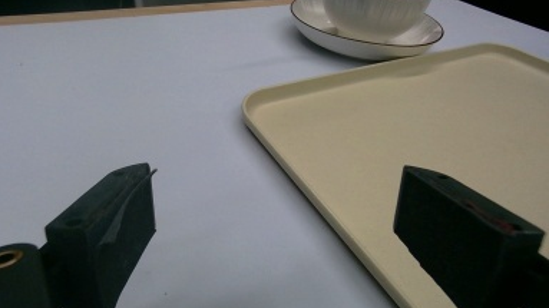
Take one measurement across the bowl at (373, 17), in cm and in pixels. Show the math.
Actual span ~ 9.9 cm
Edges: (328, 17), (423, 17)
Span in pixels = 423 - 328 = 95 px
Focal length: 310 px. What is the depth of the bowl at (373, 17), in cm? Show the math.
Depth = focal length * actual span / span in pixels = 310 * 9.9 / 95 = 32.3 cm
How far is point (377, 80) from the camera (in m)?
0.315
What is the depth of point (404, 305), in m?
0.145
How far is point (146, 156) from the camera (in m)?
0.216
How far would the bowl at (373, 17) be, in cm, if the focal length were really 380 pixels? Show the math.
Depth = focal length * actual span / span in pixels = 380 * 9.9 / 95 = 39.6 cm
